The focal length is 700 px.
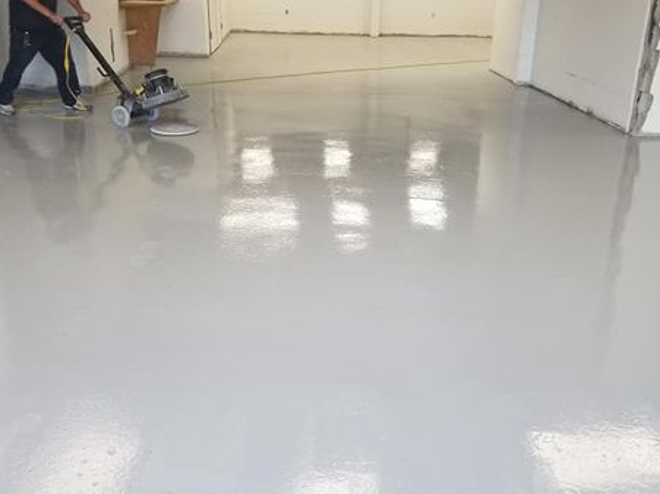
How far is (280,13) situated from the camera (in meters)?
12.6

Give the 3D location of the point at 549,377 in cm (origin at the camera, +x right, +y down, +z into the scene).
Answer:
(71, 42, 222)

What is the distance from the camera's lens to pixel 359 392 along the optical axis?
2.14 metres

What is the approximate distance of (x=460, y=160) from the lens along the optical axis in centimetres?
472

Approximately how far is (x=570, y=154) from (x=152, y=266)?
10.4 feet

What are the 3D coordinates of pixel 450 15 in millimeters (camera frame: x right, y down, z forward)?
(2199, -4249, 12702)

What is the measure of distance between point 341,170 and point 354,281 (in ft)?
5.49

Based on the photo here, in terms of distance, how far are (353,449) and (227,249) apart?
1.48m

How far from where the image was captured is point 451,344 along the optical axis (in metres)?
2.41

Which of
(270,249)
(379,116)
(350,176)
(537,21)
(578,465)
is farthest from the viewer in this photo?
(537,21)

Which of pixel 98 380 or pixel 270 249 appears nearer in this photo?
pixel 98 380

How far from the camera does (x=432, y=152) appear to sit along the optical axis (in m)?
4.92

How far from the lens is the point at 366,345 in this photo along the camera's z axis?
7.88 ft

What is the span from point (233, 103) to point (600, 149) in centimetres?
324

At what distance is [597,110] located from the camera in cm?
602

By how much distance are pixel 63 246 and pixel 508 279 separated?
196cm

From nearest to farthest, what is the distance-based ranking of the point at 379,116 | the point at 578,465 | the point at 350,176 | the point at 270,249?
the point at 578,465
the point at 270,249
the point at 350,176
the point at 379,116

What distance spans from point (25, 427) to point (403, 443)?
3.42 feet

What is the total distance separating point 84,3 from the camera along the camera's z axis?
6.39m

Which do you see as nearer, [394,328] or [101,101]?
[394,328]

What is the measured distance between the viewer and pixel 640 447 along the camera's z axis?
1891mm

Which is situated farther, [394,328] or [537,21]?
[537,21]

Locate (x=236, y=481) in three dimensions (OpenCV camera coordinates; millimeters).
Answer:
(-235, 592, 1778)
